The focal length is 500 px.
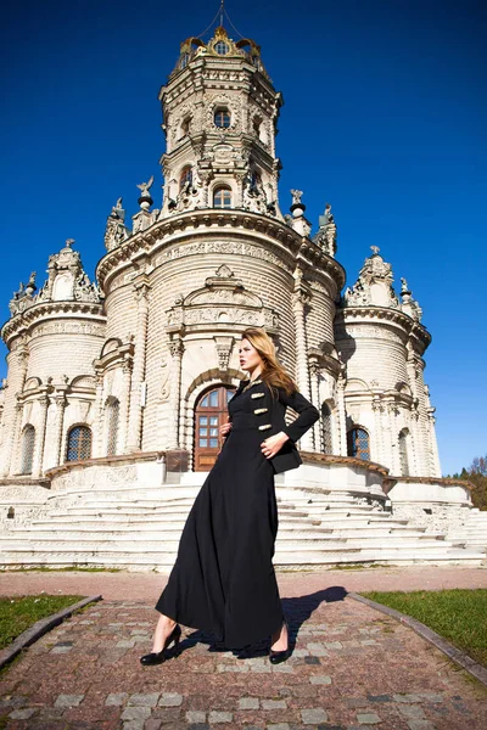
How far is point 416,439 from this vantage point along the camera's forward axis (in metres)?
30.3

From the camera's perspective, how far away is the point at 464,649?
12.9 feet

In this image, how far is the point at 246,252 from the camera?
73.2ft

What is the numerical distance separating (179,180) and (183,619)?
2935 centimetres

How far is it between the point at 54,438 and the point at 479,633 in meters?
26.2

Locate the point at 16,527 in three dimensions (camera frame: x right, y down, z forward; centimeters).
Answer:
(-603, 432, 1318)

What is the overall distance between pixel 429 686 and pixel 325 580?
16.7 feet

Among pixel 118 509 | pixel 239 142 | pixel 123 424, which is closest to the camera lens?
pixel 118 509

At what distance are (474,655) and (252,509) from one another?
2.00m

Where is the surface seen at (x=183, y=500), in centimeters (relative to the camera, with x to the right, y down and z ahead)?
(-174, 393, 1435)

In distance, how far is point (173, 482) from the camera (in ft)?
55.4

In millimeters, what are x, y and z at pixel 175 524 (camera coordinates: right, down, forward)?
(-1639, 3883, 12031)

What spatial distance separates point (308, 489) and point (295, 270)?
11269 millimetres

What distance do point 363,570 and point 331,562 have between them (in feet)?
2.06

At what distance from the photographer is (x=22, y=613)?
16.8ft

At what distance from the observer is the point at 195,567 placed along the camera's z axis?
392 centimetres

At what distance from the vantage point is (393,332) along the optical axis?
3195 centimetres

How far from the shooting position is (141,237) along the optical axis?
2395 centimetres

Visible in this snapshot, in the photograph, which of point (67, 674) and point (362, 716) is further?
point (67, 674)

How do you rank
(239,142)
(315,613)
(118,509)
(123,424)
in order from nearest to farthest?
1. (315,613)
2. (118,509)
3. (123,424)
4. (239,142)

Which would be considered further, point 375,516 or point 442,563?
point 375,516

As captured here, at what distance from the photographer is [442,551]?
1147 cm
